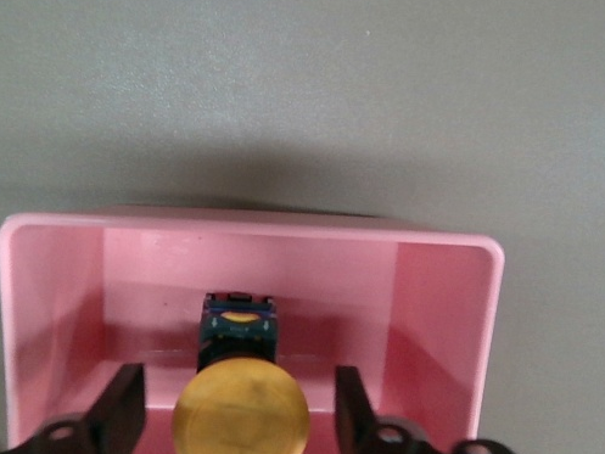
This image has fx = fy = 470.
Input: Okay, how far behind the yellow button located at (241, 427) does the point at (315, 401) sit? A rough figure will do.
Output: 91 millimeters.
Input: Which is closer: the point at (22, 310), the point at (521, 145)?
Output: The point at (22, 310).
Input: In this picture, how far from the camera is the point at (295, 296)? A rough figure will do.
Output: 211 millimeters.
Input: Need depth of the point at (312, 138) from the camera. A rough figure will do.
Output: 200 millimeters.
